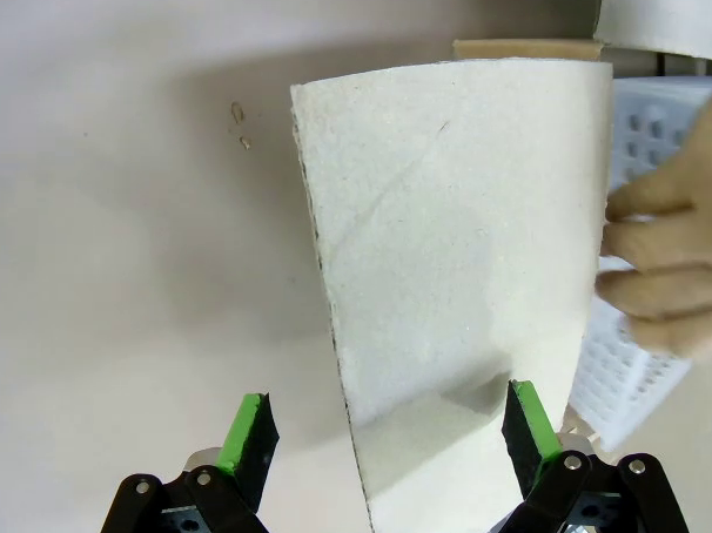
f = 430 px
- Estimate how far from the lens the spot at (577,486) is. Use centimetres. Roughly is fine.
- 8 centimetres
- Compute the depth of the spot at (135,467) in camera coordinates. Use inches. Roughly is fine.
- 9 inches
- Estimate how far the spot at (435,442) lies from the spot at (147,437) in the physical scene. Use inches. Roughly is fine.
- 7 inches
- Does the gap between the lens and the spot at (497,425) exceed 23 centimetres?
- no
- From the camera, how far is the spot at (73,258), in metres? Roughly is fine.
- 0.18 metres
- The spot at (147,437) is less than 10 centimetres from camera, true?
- no
